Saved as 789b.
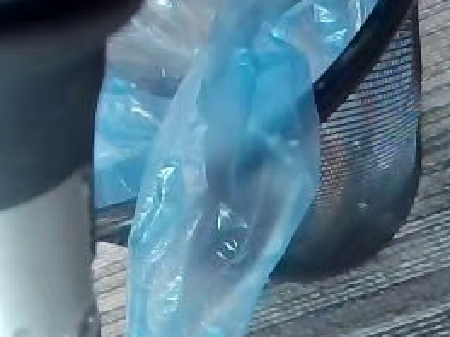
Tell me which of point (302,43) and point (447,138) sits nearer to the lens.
point (302,43)
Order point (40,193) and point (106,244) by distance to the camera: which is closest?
point (40,193)
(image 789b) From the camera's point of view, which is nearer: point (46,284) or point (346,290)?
point (46,284)
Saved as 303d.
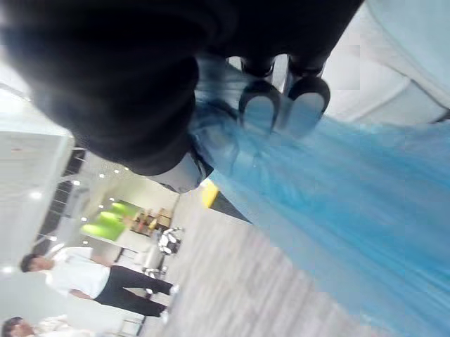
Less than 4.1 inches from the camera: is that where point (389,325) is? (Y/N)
Y
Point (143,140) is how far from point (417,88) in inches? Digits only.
23.4
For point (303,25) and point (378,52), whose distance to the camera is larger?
point (378,52)
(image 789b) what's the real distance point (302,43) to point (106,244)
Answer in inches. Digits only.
12.9
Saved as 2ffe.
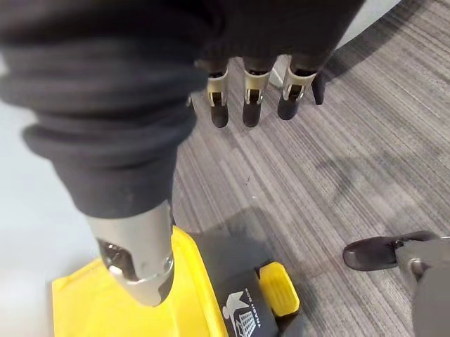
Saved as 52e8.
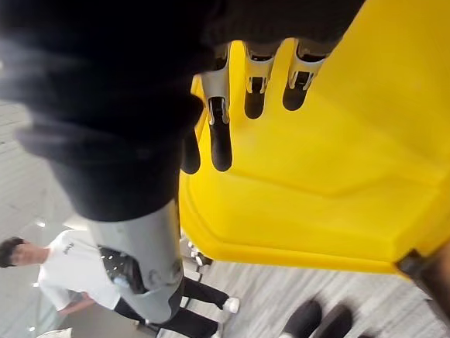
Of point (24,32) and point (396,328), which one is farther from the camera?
point (396,328)
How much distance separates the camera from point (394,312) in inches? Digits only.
25.5
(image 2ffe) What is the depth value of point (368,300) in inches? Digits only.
19.0
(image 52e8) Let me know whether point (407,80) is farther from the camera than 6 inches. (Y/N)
Y
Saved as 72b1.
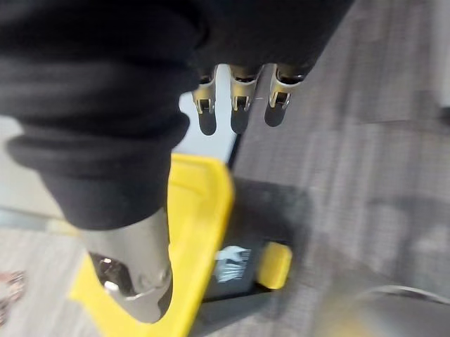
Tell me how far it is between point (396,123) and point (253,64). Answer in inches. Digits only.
27.6
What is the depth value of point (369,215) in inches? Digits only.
21.5
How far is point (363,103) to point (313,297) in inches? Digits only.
23.2
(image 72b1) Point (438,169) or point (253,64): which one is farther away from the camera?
point (438,169)
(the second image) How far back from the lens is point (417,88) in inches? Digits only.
17.1
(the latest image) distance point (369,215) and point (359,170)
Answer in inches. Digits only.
5.1
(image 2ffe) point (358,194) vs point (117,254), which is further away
point (358,194)
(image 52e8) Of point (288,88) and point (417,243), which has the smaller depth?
point (288,88)
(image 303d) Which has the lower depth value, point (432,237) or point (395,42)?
point (432,237)
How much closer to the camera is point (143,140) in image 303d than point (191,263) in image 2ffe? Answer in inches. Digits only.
7.6
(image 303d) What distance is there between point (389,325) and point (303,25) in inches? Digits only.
3.5
